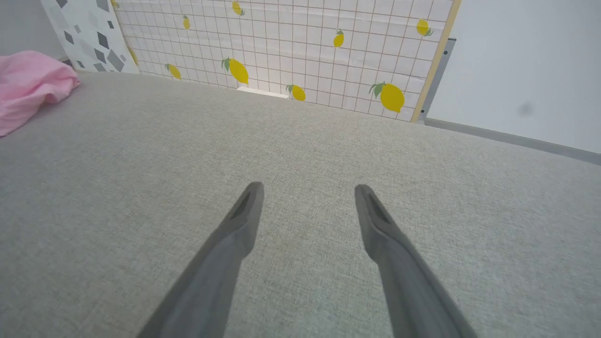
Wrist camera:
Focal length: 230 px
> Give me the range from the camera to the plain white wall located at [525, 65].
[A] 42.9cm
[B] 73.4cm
B
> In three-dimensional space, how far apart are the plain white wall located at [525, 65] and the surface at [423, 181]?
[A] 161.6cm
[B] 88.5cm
B
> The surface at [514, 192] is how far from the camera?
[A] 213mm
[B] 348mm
A
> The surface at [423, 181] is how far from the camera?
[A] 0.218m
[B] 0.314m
A
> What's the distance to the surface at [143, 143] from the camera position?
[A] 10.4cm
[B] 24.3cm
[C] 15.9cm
B
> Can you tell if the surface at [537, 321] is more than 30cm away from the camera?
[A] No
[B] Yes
A
